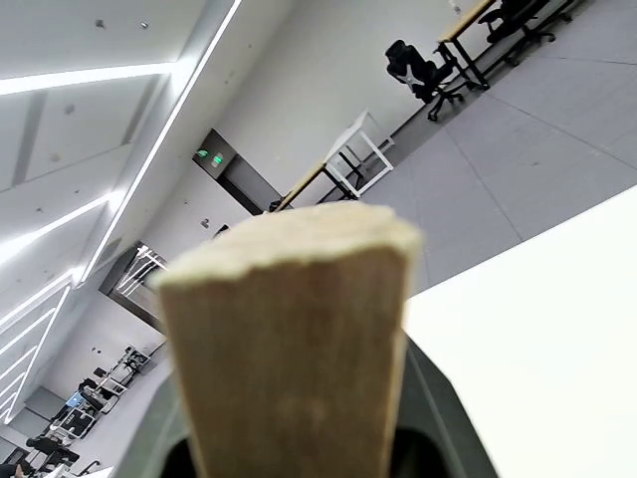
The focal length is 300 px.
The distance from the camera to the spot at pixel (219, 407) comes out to 5 centimeters.
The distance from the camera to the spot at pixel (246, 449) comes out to 5 centimeters.
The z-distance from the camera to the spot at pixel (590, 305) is 33 centimeters.
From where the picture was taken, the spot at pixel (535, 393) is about 31 centimeters away.
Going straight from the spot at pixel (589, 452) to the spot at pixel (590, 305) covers 15 centimeters.
